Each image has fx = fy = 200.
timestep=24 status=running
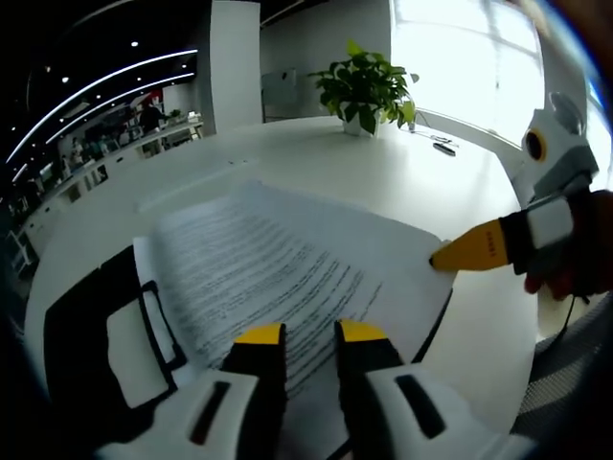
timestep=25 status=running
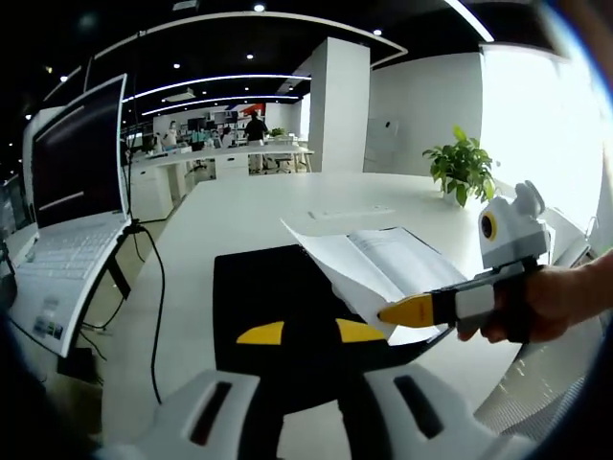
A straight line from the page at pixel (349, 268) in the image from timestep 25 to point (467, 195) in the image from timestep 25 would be 29.3 in long.
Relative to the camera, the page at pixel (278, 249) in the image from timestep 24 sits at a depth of 7.6 in.
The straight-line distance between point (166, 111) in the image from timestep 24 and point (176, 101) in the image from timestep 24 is 17.2 in.
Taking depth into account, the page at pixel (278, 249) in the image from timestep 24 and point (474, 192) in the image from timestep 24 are 16.8 in apart.
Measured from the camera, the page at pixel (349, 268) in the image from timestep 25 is 14.3 in away.
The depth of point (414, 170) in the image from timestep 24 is 15.5 in.
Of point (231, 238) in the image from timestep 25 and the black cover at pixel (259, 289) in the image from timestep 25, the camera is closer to the black cover at pixel (259, 289) in the image from timestep 25.
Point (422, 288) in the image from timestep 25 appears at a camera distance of 12.1 in.
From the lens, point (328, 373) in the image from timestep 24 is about 3.9 in away.
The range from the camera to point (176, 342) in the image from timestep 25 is 8.0 in.
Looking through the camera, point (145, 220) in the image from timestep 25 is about 77.7 in away.
